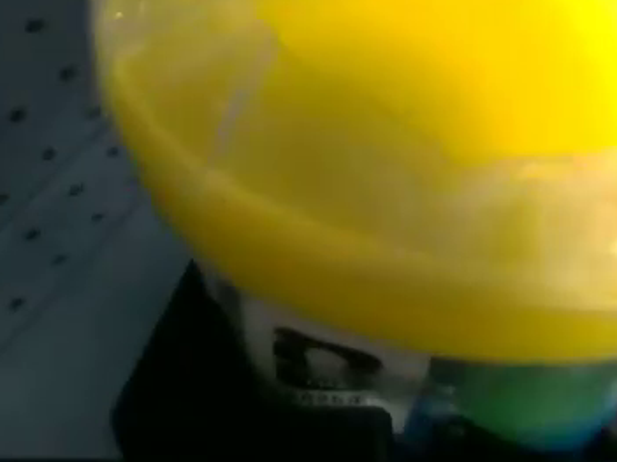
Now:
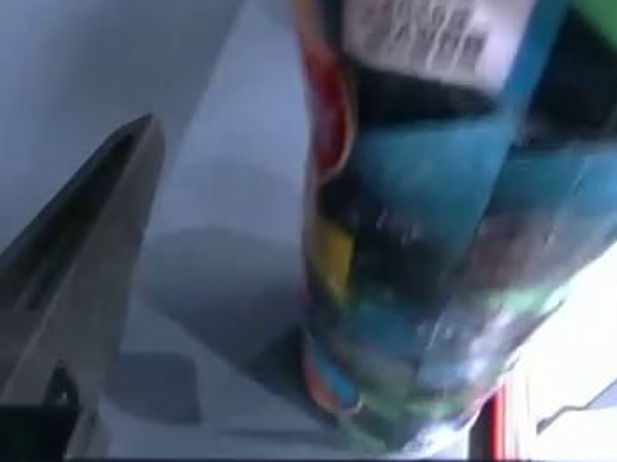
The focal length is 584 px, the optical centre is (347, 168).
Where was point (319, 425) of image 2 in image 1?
out of view
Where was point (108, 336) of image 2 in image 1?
on the gripper
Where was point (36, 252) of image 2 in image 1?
on the gripper
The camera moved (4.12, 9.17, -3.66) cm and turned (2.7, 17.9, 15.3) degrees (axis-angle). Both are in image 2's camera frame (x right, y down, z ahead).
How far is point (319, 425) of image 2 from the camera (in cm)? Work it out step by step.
Same point in image 1: out of view, so can't triangulate
Estimated depth ≈ 19.4 cm
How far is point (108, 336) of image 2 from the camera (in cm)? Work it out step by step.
Same point in image 1: it moves with the camera, so can't triangulate
Estimated depth ≈ 9.6 cm
